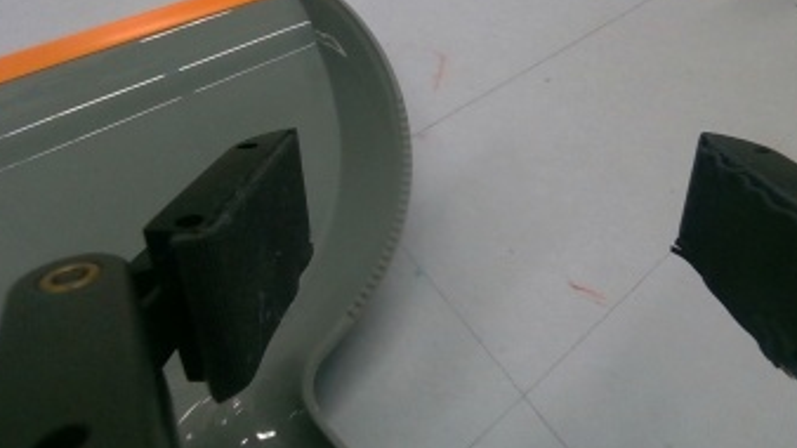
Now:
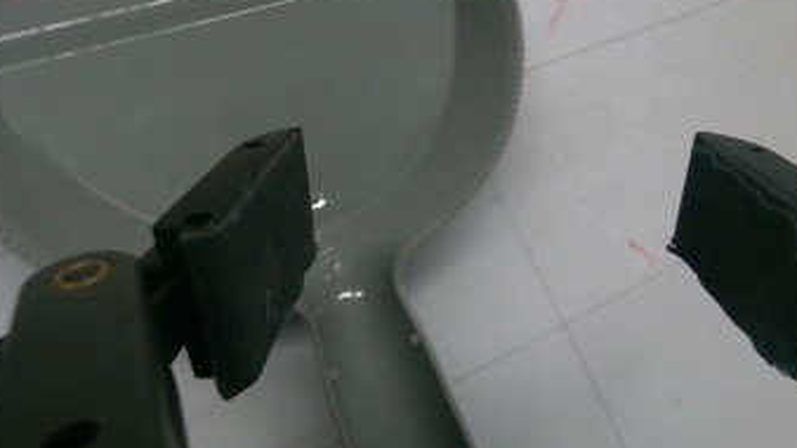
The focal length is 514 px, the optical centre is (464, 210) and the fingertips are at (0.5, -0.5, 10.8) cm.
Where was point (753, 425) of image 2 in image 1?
out of view
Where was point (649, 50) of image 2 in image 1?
[540, 88]
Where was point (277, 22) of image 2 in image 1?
[167, 122]
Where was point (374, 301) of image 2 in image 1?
[286, 433]
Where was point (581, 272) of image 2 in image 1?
[527, 330]
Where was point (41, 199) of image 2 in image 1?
out of view
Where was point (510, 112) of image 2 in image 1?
[404, 176]
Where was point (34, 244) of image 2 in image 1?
out of view
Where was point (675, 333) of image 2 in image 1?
[646, 372]
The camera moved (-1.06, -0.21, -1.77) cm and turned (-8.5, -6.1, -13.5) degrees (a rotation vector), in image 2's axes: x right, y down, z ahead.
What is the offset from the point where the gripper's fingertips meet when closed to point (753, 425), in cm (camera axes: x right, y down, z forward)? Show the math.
Match in image 1: out of view, so can't triangulate
Depth ≈ 17.9 cm
Right of the camera ≈ 10.2 cm
Down from the camera ≈ 7.6 cm
From the fingertips = (right, down, depth) - fingertips = (10.2, 7.6, 17.9) - (0.5, -0.5, 10.8) = (9.7, 8.1, 7.1) cm
Is that point where the fingertips would close? no
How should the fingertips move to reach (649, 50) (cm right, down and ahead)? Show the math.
Match in image 1: (540, 88)
Lens distortion: small
With the camera's turn undone = (540, 88) rotated by (8.5, 6.1, 13.5) degrees = (639, 30)
Disparity in y = 30 - 50 = -20 px
Pixels from centre = 30 - 210 = -180 px
Depth = (focal length · move down - pixels from centre · move ahead) / disparity = (514 · (-0.21) - (-180) · (-1.77)) / (-20) = (-107.94 - 318.6) / (-20) = -426.54 / (-20) = 21.3 cm
Right of the camera = (x - centre x) · depth / focal length = (649 - 464) · 21.3 / 514 = 7.7 cm
Down from the camera = (y - centre y) · depth / focal length = (50 - 210) · 21.3 / 514 = -6.6 cm
From the fingertips = (right, down, depth) - fingertips = (7.7, -6.6, 21.3) - (0.5, -0.5, 10.8) = (7.2, -6.1, 10.5) cm
Is that point where the fingertips would close? no
